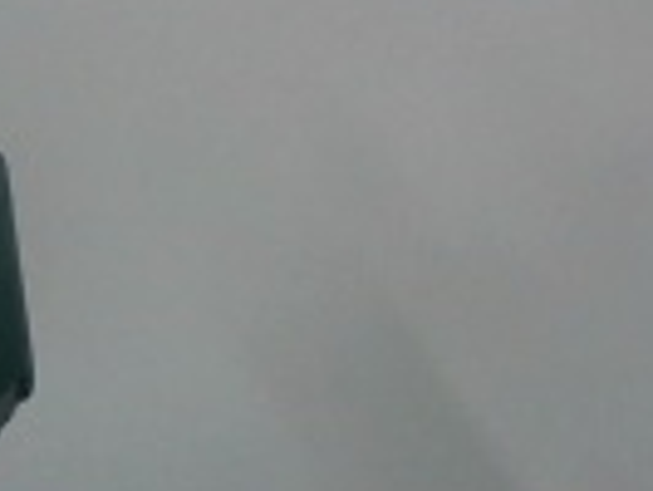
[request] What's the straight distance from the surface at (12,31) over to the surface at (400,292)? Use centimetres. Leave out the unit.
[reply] 10.2
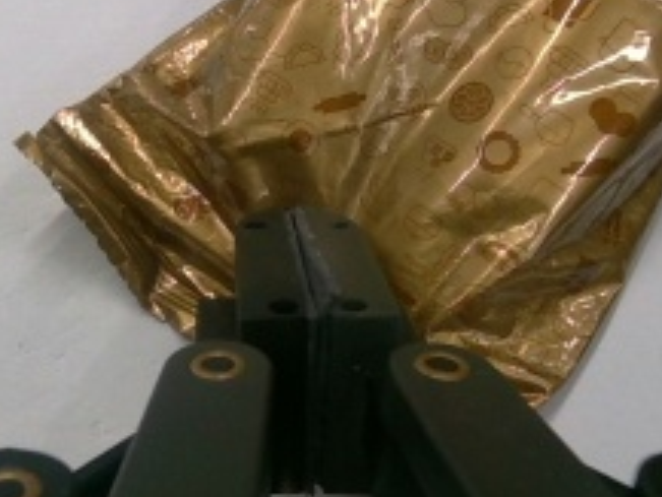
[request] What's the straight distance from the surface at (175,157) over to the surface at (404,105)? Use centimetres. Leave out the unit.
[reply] 3.7
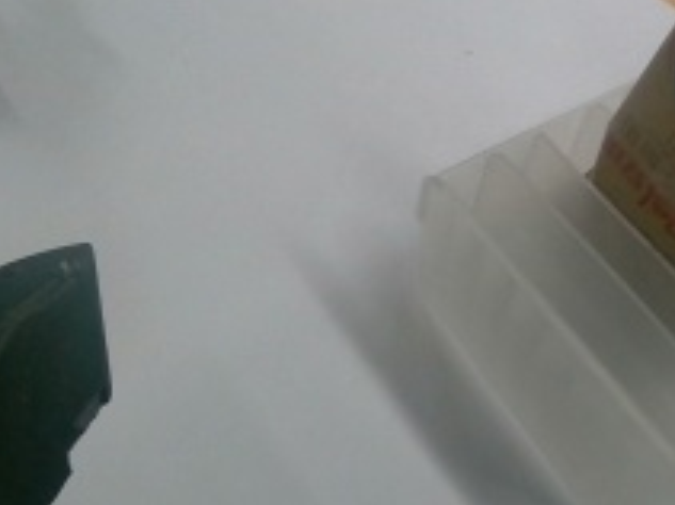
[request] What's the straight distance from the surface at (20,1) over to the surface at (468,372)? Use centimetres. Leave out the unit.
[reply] 31.3
